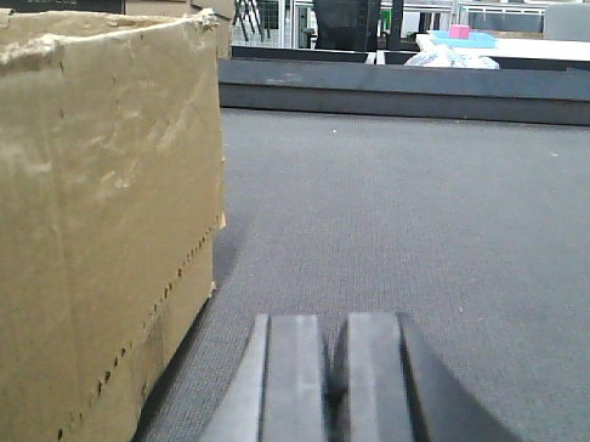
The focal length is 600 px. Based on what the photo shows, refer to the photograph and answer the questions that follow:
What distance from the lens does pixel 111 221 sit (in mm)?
254

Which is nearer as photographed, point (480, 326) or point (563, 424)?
point (563, 424)

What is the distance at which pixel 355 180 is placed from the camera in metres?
0.681

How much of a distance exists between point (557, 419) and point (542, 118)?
934mm

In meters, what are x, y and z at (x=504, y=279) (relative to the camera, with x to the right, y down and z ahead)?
(0.165, 0.047, 0.468)

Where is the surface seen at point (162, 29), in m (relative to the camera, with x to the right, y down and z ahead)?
(-0.067, -0.097, 0.306)

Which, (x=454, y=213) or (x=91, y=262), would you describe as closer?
(x=91, y=262)

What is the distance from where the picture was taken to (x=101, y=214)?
0.775 feet

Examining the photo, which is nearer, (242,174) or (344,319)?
(344,319)

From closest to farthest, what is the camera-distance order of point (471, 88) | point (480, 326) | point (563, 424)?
point (563, 424) → point (480, 326) → point (471, 88)

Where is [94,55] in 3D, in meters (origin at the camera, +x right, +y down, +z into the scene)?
(-0.075, -0.062, 0.228)

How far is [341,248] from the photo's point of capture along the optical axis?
1.695ft

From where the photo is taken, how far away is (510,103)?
1147mm

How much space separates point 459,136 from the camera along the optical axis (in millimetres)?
870

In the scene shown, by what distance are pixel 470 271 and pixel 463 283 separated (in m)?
0.022

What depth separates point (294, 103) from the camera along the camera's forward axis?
3.953 ft

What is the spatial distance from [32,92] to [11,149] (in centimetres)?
2.0

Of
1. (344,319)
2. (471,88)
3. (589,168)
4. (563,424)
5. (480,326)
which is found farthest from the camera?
(471,88)

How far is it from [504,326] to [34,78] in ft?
1.096

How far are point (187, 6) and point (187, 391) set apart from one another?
0.827m

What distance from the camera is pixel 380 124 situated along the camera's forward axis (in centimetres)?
104.1

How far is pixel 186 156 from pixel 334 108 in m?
0.840

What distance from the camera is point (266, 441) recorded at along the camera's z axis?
8.0 centimetres
